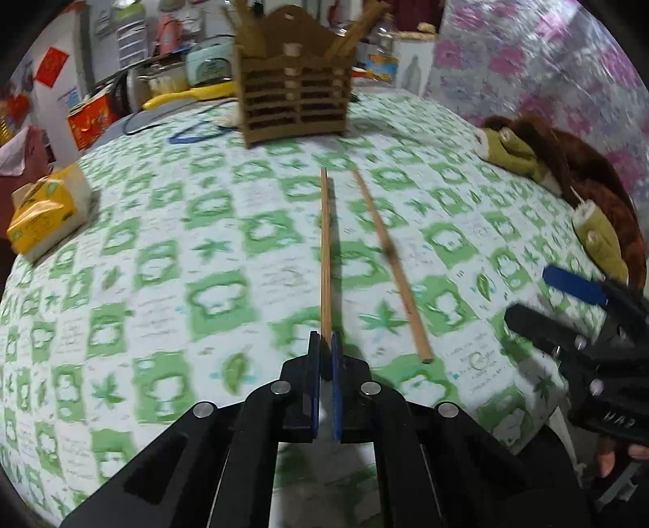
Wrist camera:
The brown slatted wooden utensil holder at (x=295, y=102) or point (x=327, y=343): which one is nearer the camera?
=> Point (x=327, y=343).
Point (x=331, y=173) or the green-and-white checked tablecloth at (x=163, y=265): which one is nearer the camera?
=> The green-and-white checked tablecloth at (x=163, y=265).
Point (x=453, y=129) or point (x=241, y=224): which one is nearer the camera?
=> Point (x=241, y=224).
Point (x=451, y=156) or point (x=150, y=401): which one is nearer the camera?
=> Point (x=150, y=401).
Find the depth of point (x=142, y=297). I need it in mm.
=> Approximately 142 mm.
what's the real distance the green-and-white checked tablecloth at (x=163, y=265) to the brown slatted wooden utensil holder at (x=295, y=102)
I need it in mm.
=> Approximately 236 mm.
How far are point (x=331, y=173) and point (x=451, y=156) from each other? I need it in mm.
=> Approximately 203 mm.
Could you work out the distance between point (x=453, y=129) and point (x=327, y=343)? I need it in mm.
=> Approximately 508 mm.
